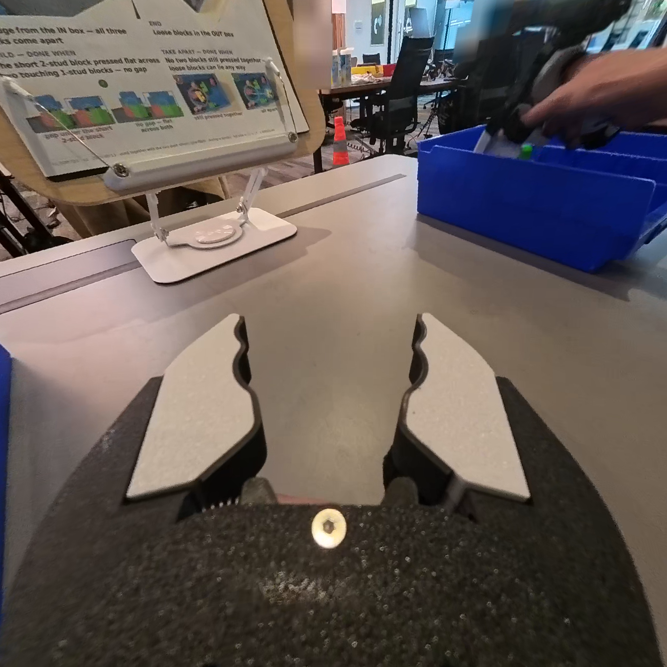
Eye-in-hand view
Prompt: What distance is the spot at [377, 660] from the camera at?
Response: 1.4 inches

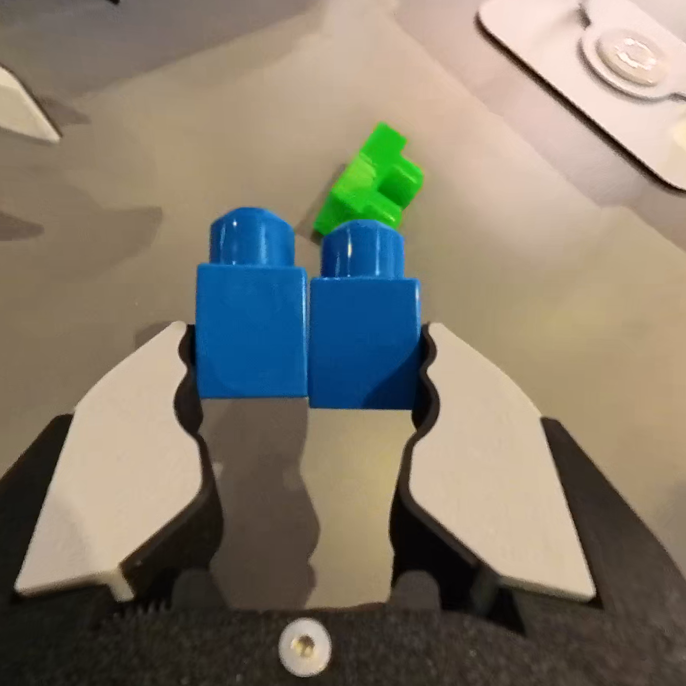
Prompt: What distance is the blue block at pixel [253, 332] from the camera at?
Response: 4.6 inches

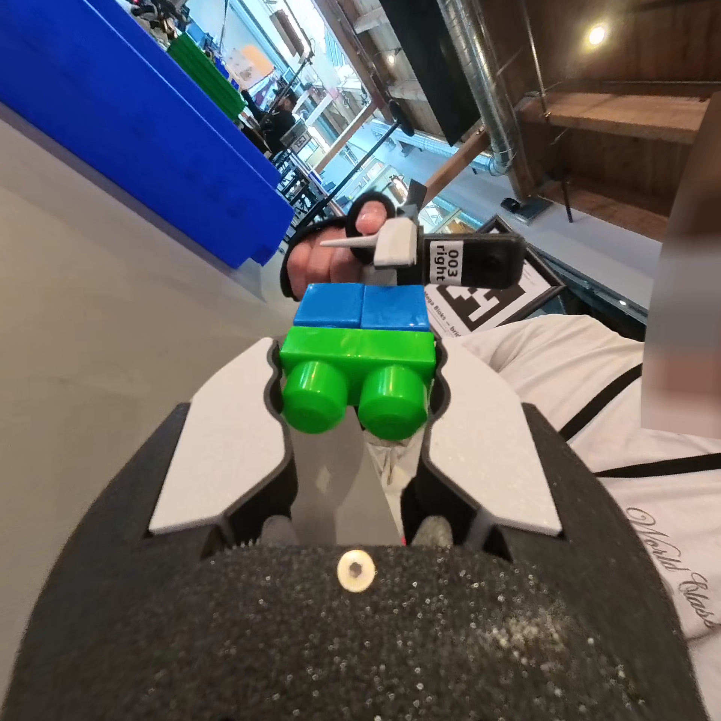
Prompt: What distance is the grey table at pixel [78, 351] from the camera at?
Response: 6.1 inches

